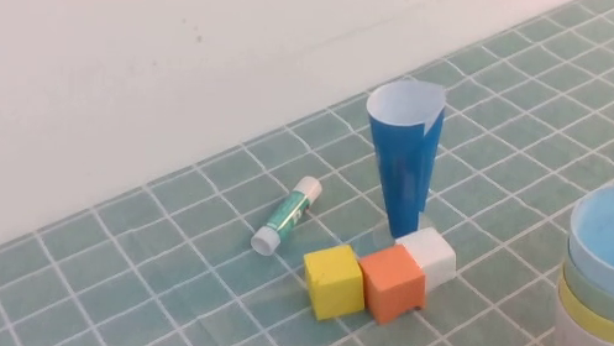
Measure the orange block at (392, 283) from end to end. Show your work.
True size ≈ 4.6 cm
Edge pixels: (380, 250), (404, 312)
Apparent size = √((404 - 380)² + (312 - 250)²) = 66 px
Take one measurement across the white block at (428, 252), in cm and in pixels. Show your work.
True size ≈ 4.1 cm
Edge pixels: (416, 233), (446, 281)
Apparent size = √((446 - 416)² + (281 - 233)²) = 57 px
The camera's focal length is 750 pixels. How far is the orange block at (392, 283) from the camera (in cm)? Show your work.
Distance from the camera = focal length · true size / apparent size = 750 · 4.6 / 66 = 52.3 cm
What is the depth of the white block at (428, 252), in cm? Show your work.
Distance from the camera = focal length · true size / apparent size = 750 · 4.1 / 57 = 53.9 cm
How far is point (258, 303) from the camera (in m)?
0.545
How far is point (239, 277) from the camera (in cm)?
56.6
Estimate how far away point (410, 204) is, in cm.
55.6
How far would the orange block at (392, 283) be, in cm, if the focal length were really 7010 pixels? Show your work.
Distance from the camera = focal length · true size / apparent size = 7010 · 4.6 / 66 = 488.6 cm
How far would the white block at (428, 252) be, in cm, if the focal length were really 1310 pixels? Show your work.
Distance from the camera = focal length · true size / apparent size = 1310 · 4.1 / 57 = 94.2 cm
